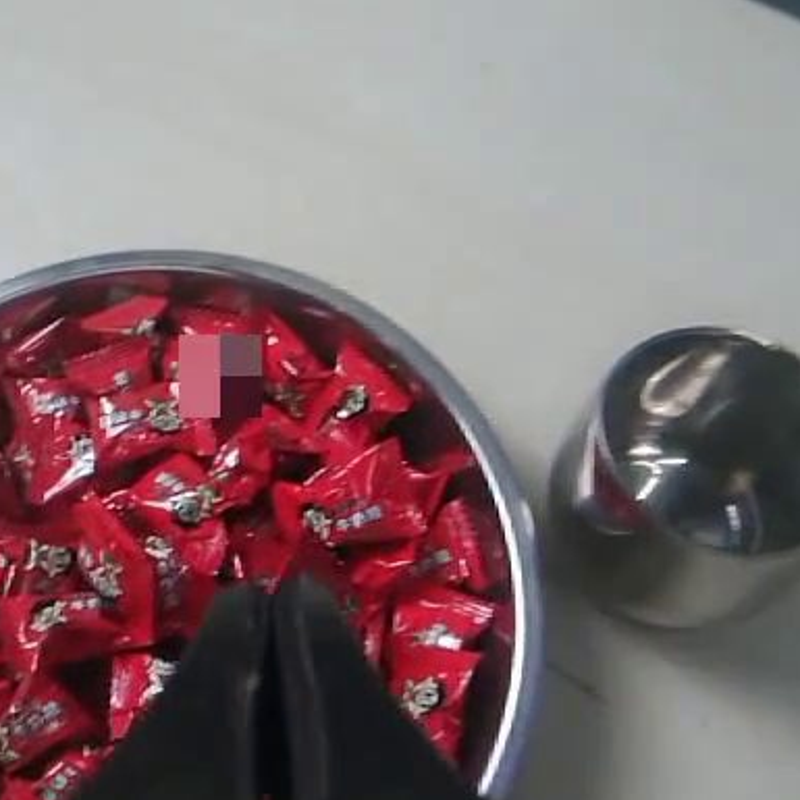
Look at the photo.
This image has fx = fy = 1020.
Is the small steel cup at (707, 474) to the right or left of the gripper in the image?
right
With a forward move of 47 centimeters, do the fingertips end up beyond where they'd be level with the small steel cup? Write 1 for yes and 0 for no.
1
